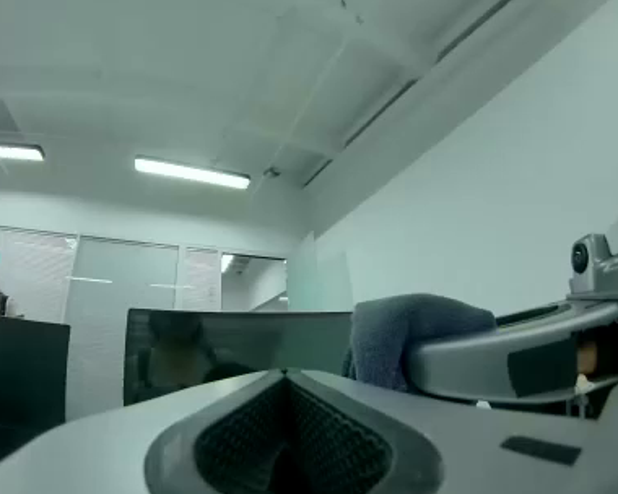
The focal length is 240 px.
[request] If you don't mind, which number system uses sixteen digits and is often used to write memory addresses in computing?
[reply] Hexadecimal
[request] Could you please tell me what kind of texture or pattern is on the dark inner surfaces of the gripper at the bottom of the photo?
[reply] A fine, grid-like texture
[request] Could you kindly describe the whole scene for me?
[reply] This is a low, upward-looking view of an indoor room with white walls, a pale ceiling and bright strip lights. Dark screen-like panels stand in front of glass partitions, and a soft cloth hangs over a grey piece of equipment on the right. Part of a gripper fills the bottom of the view.
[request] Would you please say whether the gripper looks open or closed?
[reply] Closed, with its tips together
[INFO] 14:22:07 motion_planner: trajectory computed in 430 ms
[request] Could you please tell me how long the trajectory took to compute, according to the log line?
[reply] The trajectory took 430 ms to compute.
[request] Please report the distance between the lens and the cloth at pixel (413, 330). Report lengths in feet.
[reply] 0.4 feet
